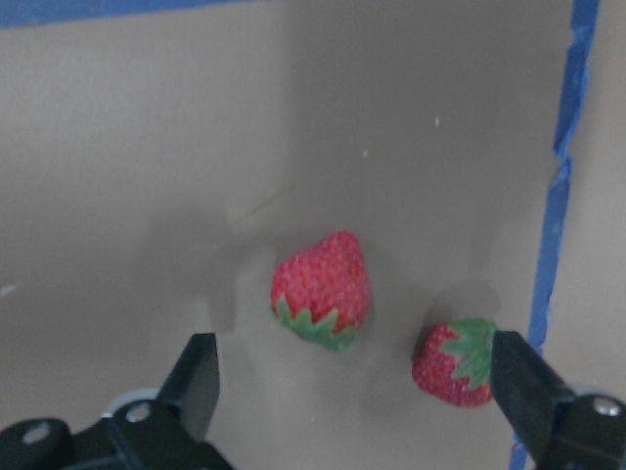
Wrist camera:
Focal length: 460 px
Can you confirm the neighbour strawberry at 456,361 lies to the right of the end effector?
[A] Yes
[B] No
[A]

